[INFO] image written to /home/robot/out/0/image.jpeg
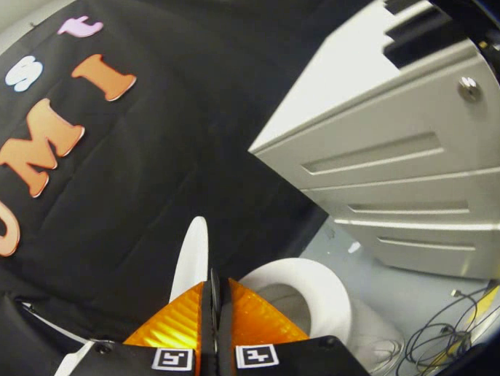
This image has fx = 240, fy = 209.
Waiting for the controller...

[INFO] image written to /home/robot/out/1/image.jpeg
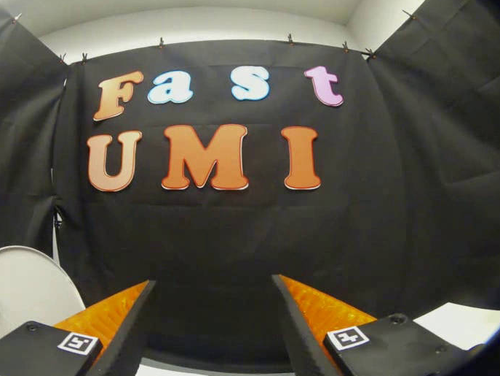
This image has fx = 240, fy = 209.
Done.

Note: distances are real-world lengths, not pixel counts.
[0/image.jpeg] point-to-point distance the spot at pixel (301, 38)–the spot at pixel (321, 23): 143 mm
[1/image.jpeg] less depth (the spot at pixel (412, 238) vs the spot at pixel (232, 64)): the spot at pixel (412, 238)
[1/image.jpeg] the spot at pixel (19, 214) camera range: 770 mm
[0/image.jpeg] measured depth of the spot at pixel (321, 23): 773 mm
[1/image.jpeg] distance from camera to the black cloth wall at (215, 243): 990 mm
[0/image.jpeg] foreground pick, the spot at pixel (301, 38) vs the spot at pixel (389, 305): the spot at pixel (389, 305)
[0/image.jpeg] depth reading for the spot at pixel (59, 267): 754 mm
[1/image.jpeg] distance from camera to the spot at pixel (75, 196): 1058 mm
